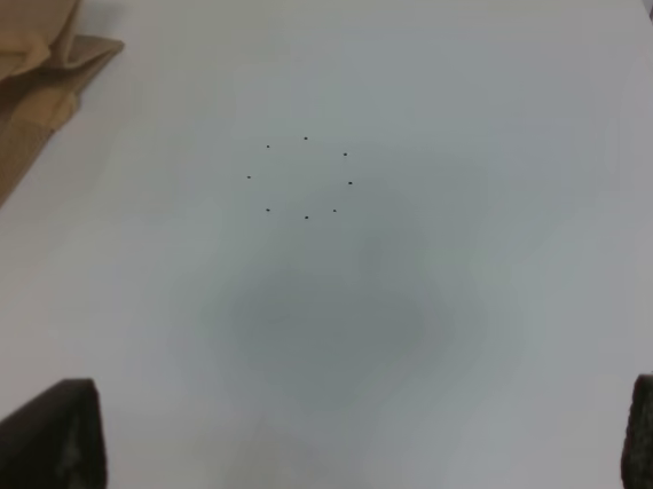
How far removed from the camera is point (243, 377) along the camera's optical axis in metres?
0.41

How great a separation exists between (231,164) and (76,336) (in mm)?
171

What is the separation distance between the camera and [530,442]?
378 millimetres

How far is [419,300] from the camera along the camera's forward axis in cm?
44.0

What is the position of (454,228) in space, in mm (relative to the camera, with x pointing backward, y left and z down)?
(-481, -88, -11)

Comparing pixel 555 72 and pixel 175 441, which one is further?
pixel 555 72

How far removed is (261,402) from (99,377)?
0.313 feet

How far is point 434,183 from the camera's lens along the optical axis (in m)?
0.51

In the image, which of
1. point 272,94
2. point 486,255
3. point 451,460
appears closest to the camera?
point 451,460

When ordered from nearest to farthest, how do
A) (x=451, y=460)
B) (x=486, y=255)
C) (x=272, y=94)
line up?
(x=451, y=460) → (x=486, y=255) → (x=272, y=94)

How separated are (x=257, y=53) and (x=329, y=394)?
0.34 meters

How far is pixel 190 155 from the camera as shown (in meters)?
0.53

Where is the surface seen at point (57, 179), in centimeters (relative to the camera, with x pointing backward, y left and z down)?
(-51.3, 19.3, -4.7)

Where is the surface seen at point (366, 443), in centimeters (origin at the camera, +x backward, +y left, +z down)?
(-37.8, -2.1, 10.8)

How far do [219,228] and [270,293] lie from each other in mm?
68

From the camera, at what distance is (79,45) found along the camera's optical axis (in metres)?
0.61

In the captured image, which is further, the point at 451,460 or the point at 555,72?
the point at 555,72

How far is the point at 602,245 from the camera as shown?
18.53 inches

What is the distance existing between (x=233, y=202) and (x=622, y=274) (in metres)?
0.27

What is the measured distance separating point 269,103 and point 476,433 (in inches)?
12.51

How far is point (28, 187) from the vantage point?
0.51 m

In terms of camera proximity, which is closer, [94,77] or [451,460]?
[451,460]

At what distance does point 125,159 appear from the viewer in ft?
1.73
